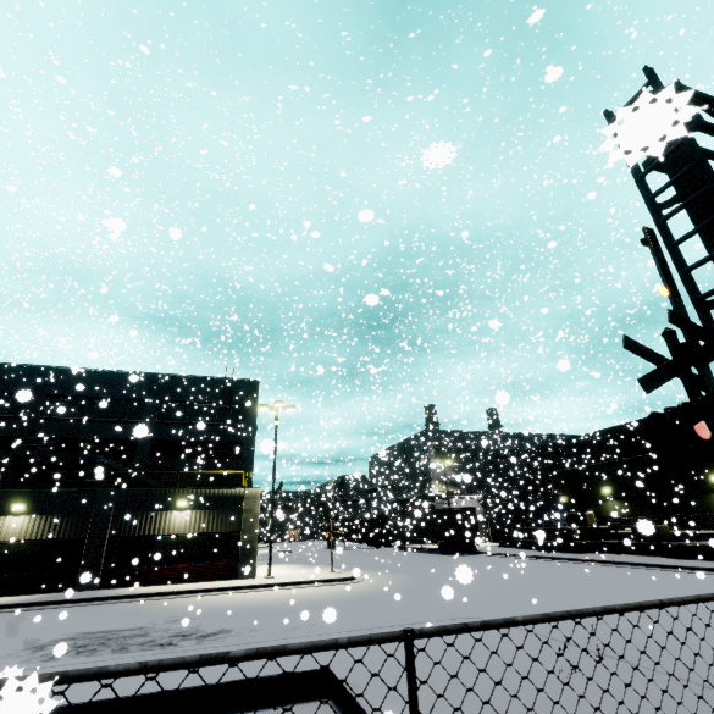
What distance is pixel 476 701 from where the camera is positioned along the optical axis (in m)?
5.95

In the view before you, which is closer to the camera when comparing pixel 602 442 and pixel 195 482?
pixel 195 482

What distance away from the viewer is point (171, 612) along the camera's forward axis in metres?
15.2

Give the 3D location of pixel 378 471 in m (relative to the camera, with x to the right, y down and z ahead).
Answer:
(4.00, 21.38, 73.60)

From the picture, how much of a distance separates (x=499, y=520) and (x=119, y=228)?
200ft

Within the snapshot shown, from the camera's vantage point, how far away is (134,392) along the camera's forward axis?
105 ft

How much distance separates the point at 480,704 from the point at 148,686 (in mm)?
5634

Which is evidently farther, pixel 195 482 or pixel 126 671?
pixel 195 482

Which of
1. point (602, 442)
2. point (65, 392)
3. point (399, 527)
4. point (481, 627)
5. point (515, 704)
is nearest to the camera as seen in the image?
point (481, 627)

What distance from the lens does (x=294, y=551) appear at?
55739 millimetres

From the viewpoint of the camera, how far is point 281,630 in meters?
11.7

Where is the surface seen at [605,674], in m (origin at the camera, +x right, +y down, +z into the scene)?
(4.17, 5.33, 6.78)

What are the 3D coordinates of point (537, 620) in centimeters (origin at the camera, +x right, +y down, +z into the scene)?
(87, 127, 194)

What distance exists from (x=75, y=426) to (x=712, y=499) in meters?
44.5

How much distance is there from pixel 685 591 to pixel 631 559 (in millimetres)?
10763

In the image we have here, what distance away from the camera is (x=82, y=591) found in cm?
2017

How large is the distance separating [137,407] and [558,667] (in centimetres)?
3283

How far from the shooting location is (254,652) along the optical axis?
1.56 meters

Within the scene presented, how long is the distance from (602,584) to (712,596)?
780 inches

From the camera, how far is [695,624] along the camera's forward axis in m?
10.7

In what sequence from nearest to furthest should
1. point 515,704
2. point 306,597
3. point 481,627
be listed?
1. point 481,627
2. point 515,704
3. point 306,597

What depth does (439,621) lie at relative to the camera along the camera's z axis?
35.5ft

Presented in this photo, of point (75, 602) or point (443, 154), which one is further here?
point (75, 602)
